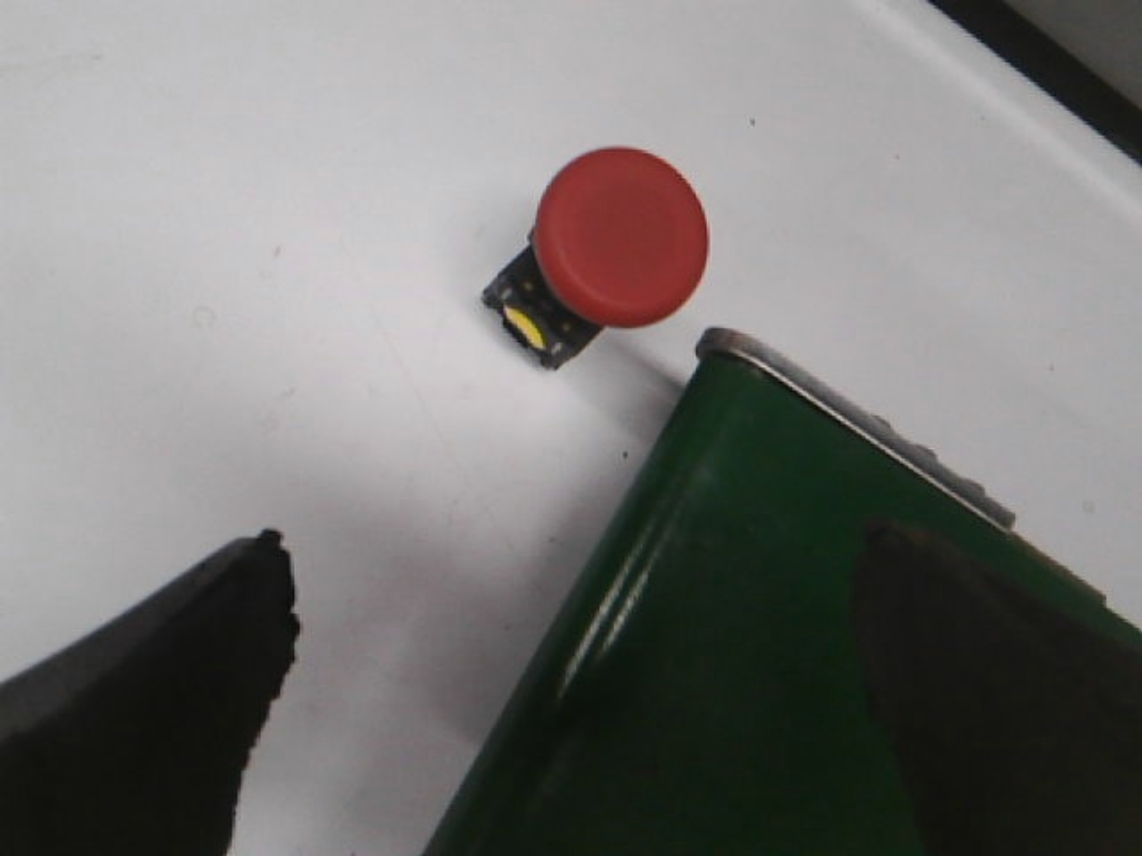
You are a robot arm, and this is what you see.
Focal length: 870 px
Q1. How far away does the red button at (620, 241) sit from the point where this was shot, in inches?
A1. 7.3

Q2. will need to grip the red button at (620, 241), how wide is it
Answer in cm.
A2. 3.8

